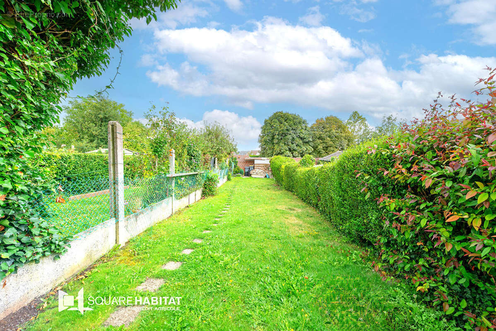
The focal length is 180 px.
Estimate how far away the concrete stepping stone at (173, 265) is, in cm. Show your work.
Edge pixels: (163, 265), (180, 266)
Real span ~ 27.6 cm
Span in the image = sqrt((180 - 163)**2 + (266 - 265)**2) = 17 px
Distance from the camera = focal length * real span / span in the image = 180 * 27.6 / 17 = 292.2 cm
